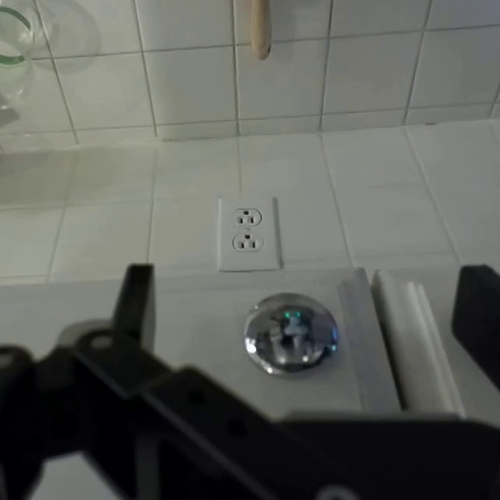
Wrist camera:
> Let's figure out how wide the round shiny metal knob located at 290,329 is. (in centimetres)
The round shiny metal knob located at 290,329: about 3.1 cm.
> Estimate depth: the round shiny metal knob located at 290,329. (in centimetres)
It's 19.5 cm away.
